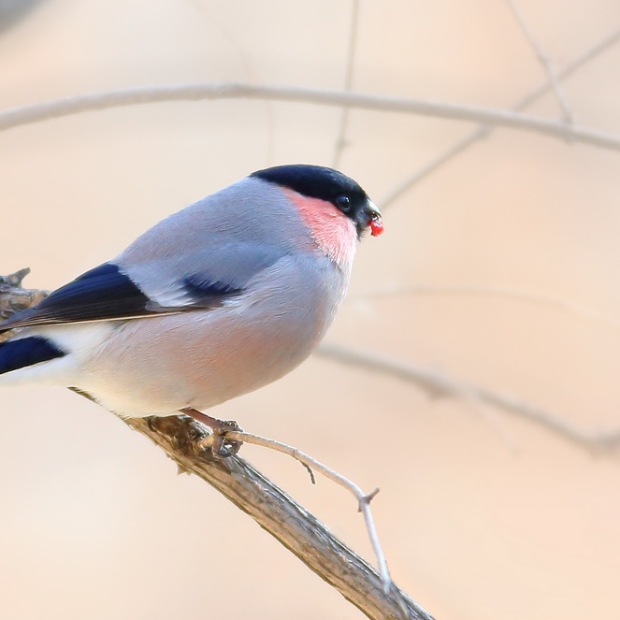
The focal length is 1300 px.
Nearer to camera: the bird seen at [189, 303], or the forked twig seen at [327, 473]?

The forked twig is nearer the lens.

